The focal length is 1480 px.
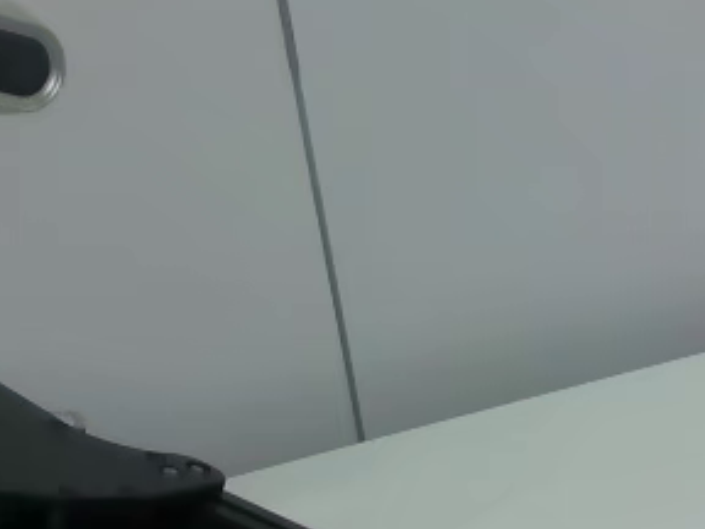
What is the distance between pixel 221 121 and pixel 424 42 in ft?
0.355

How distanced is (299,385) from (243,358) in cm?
3.5

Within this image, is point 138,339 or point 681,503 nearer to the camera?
point 681,503

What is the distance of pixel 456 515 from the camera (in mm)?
635

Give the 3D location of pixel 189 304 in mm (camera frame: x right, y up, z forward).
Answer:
(-84, -21, 758)

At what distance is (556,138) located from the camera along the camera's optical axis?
77.9 centimetres

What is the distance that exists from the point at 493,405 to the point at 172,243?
0.660 ft

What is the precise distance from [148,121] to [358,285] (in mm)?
140

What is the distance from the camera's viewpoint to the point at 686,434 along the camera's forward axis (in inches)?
26.53

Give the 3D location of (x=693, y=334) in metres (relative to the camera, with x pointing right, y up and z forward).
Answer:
(0.190, -0.039, 0.831)

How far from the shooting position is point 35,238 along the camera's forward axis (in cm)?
73.0

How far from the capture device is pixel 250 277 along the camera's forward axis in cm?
76.2

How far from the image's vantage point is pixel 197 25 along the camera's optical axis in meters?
0.718

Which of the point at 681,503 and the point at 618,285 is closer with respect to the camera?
the point at 681,503

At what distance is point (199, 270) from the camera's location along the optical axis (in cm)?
75.4

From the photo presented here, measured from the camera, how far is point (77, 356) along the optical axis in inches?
29.61

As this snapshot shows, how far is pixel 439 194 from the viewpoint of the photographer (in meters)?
0.772

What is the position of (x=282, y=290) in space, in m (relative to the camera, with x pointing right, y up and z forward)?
(-0.036, -0.013, 0.767)

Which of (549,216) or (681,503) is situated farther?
(549,216)

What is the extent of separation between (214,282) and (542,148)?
184 mm

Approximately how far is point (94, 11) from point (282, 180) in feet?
0.406
